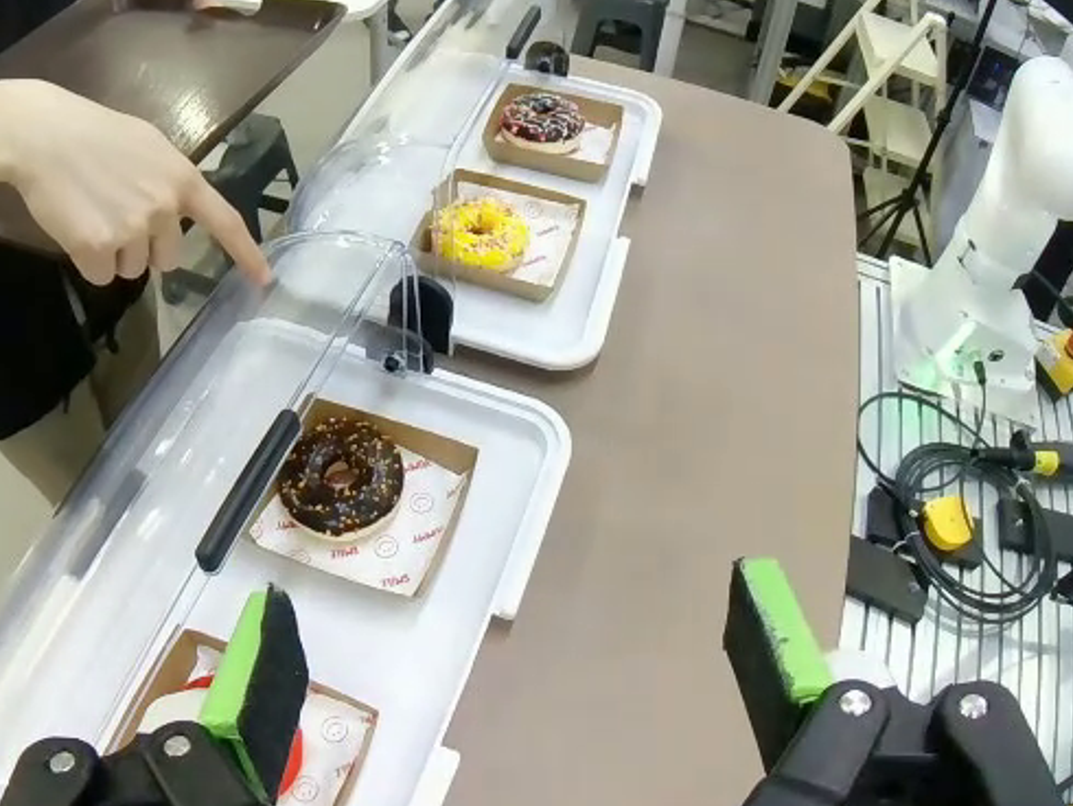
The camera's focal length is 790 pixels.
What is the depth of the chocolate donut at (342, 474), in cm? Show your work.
Actual size: about 8.9 cm
Edge pixels: (305, 526), (380, 432)
Size in pixels = sqrt((380 - 305)^2 + (526 - 432)^2) = 120 px
Distance = focal length * actual size / size in pixels = 790 * 8.9 / 120 = 58.6 cm
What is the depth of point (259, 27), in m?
0.552
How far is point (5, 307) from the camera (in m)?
0.620
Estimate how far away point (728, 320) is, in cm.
72.2
